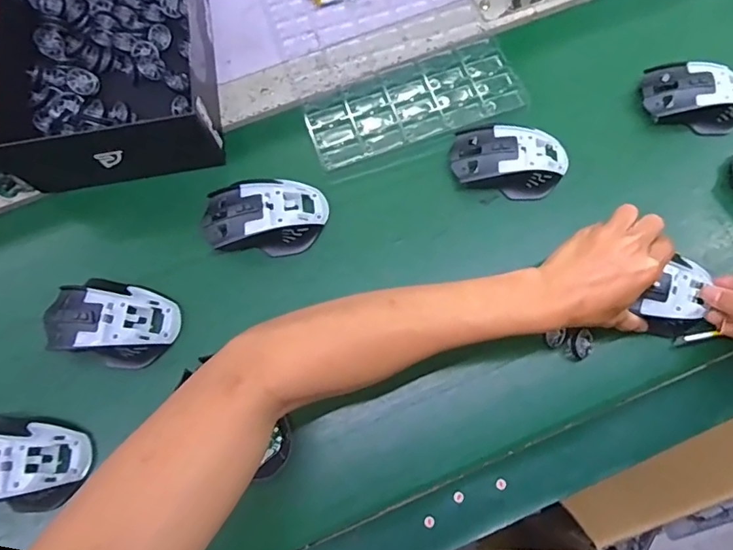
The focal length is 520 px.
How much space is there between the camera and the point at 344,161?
524mm

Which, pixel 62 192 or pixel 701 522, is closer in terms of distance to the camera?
pixel 62 192

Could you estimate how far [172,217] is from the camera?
520 mm

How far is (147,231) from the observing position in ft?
1.717

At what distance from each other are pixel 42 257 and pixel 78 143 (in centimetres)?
12.7

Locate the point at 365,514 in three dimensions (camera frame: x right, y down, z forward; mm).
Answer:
(0, 206, 449)

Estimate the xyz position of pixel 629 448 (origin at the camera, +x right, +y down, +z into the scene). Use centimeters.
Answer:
(22.8, 15.0, 44.0)

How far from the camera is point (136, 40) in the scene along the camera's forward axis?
559 mm

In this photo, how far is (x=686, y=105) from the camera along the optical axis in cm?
51.2

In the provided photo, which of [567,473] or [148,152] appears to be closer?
[567,473]

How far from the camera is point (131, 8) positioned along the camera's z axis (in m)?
0.568

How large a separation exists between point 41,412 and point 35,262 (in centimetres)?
14.3

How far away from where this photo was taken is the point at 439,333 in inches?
14.97

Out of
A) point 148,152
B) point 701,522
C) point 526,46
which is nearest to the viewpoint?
point 148,152

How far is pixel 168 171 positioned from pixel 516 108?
355mm

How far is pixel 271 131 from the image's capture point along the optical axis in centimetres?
54.4

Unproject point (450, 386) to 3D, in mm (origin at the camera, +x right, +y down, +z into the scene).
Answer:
(78, 102, 475)

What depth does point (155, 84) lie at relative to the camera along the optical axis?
54.9 cm

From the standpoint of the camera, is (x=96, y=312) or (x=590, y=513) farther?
(x=590, y=513)

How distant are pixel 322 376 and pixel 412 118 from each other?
29.8 centimetres

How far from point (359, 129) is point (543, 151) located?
184 mm

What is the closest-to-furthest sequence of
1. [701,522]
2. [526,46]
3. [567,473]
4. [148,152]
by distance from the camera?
[567,473], [148,152], [526,46], [701,522]

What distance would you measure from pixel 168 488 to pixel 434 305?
20.7 centimetres
